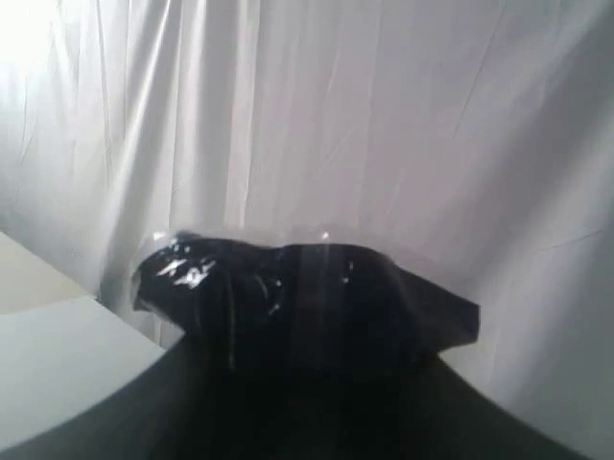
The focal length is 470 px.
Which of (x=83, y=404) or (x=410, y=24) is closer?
(x=410, y=24)

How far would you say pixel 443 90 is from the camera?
1.765ft

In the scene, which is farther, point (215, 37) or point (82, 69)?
point (82, 69)

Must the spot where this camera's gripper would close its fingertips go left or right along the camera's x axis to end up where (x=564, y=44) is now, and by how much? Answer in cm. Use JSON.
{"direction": "right", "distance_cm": 24.8}

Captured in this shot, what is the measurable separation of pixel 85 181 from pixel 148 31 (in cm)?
34.1

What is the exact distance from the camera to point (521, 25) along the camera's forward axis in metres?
0.483

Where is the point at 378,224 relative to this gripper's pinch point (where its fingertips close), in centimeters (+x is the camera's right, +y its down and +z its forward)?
(9.7, -1.0, 50.6)

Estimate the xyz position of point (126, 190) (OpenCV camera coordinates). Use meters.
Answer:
(-0.323, -0.033, 0.852)

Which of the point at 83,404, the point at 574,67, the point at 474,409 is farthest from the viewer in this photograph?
the point at 83,404

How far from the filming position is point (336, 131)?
61.5 cm

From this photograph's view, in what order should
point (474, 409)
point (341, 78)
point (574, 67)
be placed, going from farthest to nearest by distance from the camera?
point (341, 78), point (574, 67), point (474, 409)

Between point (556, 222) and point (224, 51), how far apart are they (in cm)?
48.4

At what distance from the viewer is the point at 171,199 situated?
796 mm

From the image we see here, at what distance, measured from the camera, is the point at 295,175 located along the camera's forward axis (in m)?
0.665

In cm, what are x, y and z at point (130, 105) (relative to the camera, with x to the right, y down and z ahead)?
(-29.0, -17.0, 78.7)

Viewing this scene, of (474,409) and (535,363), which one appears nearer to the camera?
(474,409)

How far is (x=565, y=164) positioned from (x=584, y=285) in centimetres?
14.3

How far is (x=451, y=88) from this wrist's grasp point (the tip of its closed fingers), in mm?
475

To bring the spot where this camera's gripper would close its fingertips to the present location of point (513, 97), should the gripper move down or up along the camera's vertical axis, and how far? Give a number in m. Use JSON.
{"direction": "up", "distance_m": 0.151}

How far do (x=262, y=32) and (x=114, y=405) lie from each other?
616 mm

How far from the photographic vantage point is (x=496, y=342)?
2.041 feet

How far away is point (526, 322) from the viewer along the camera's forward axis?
596 mm

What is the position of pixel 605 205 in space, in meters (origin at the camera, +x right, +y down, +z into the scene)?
(0.323, -0.003, 0.514)

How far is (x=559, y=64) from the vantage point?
0.482 meters

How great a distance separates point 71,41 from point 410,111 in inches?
24.22

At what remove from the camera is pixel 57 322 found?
972mm

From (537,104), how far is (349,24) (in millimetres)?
229
